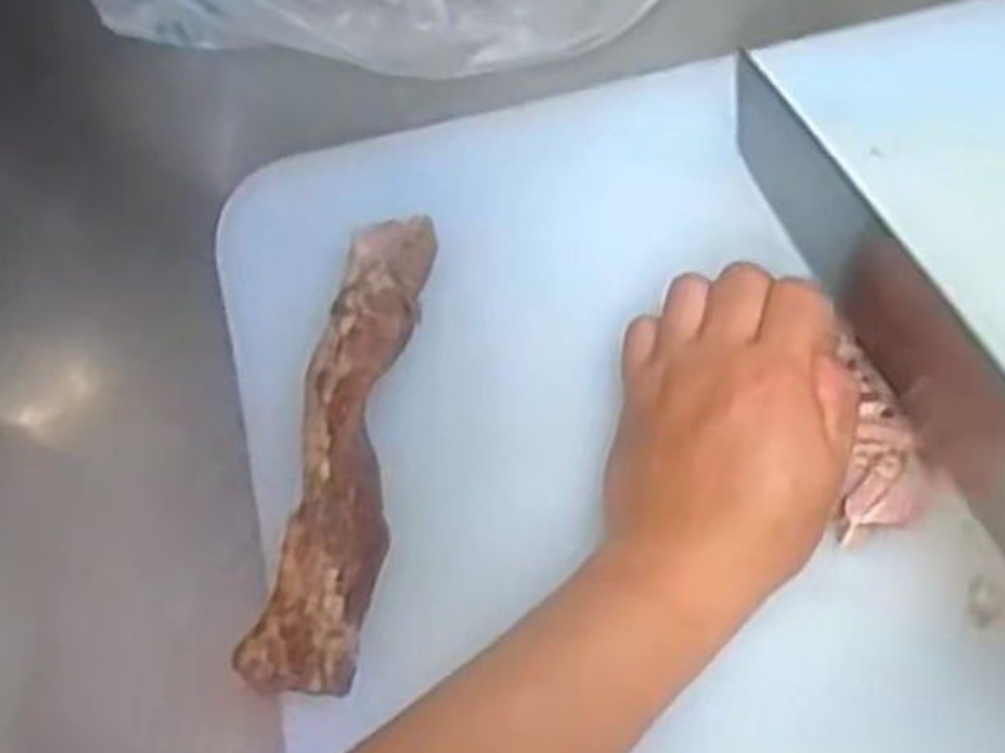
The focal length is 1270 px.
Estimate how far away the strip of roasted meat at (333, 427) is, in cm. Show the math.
Edge pixels: (410, 219), (286, 694)
Real size ≈ 18.5 cm
Size in the image = √((410 - 286)² + (694 - 219)²) = 491 px
Distance from the camera = focal length · real size / size in the image = 1270 · 18.5 / 491 = 47.9 cm
